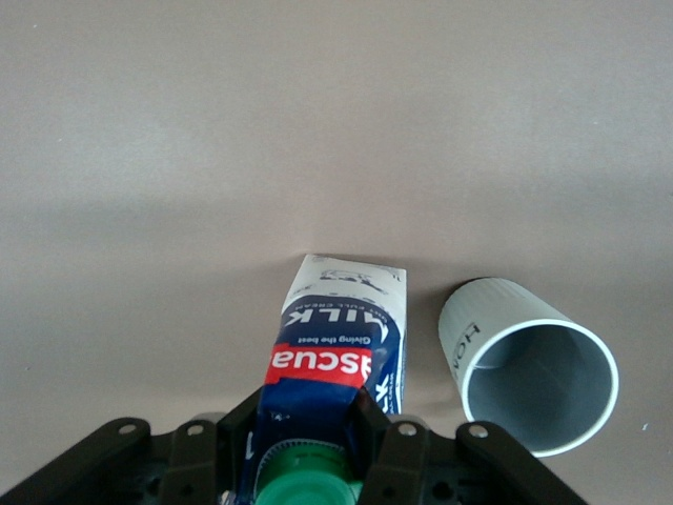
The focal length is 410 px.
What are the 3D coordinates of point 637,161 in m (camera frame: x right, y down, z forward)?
(0.206, -0.066, 0.279)

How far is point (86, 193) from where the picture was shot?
12.27 inches

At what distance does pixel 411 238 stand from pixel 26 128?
0.301 m

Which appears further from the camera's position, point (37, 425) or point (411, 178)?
point (37, 425)

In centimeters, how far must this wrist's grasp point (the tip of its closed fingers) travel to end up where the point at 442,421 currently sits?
20.4

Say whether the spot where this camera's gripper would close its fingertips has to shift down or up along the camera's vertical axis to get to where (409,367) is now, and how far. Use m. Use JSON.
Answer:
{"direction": "down", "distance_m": 0.025}

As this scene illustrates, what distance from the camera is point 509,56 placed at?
271 mm

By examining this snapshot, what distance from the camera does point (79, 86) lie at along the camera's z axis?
295mm

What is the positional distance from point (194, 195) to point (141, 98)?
78 millimetres

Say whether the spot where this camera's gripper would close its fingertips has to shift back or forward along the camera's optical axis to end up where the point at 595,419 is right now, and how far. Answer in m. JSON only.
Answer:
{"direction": "forward", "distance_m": 0.056}

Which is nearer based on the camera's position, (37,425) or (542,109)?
(542,109)

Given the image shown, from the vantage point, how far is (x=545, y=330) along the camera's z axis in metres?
0.285

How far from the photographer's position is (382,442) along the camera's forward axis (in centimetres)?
11.0

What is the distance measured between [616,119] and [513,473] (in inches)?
10.94

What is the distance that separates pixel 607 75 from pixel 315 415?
291 mm

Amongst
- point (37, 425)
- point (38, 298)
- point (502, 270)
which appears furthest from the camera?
point (37, 425)

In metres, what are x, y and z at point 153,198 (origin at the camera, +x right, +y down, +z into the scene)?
(-0.142, -0.045, 0.309)

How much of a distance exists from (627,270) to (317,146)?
9.57 inches

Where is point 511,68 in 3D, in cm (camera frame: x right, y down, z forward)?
(11.6, -12.7, 27.3)

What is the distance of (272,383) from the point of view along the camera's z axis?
5.09 inches

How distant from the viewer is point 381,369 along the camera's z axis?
0.148 m

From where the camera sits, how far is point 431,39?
0.273m

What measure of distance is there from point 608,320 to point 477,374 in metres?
0.106

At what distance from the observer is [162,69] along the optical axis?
289 millimetres

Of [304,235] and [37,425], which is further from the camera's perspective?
[37,425]

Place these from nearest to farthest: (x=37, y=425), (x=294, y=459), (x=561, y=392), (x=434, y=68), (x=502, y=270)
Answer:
(x=294, y=459), (x=561, y=392), (x=434, y=68), (x=502, y=270), (x=37, y=425)

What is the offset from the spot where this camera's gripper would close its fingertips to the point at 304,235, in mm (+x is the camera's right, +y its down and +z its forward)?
(-16, -79, 142)
